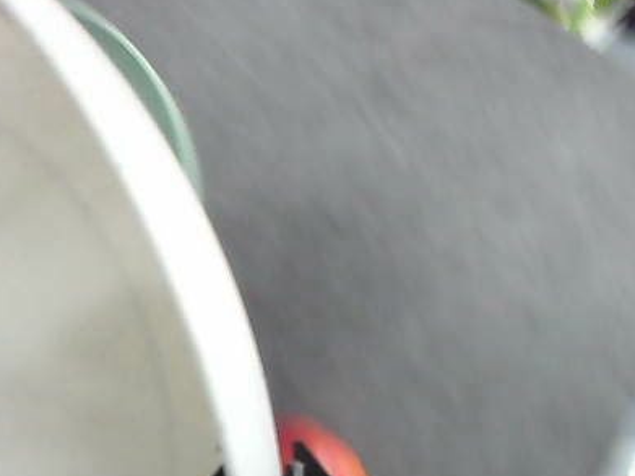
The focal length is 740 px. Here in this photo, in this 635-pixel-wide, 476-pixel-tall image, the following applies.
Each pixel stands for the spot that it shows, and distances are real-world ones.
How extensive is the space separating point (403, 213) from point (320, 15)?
23.2 centimetres

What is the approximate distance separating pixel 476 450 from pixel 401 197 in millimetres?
208

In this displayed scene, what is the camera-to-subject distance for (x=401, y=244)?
1.848 ft

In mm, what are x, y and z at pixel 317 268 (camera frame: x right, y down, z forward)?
(0, 22, 530)

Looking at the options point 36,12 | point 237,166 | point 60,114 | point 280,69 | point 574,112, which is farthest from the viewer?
point 574,112

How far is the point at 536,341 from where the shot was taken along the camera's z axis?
1.773 feet

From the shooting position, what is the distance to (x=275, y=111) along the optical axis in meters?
0.615

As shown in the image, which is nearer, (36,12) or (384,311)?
(36,12)

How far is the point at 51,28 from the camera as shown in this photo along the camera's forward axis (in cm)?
9.5

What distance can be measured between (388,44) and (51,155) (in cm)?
60.0

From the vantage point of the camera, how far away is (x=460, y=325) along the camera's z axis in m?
0.532

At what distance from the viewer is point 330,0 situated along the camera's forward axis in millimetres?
719

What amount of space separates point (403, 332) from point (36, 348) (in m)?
0.386

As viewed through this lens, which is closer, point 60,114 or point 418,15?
point 60,114

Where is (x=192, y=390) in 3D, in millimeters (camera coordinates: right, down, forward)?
(-22, 27, 128)

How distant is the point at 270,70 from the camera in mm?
643

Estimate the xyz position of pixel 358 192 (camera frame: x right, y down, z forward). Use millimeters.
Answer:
(31, -35, 584)

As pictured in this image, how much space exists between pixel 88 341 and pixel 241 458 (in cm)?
6.3

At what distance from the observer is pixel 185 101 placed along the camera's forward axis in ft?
1.962

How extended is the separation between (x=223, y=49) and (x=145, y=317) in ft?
1.793

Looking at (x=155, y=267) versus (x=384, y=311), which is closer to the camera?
(x=155, y=267)

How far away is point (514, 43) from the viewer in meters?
0.746

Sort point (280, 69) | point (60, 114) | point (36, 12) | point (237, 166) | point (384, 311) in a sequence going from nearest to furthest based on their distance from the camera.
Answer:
point (36, 12) < point (60, 114) < point (384, 311) < point (237, 166) < point (280, 69)
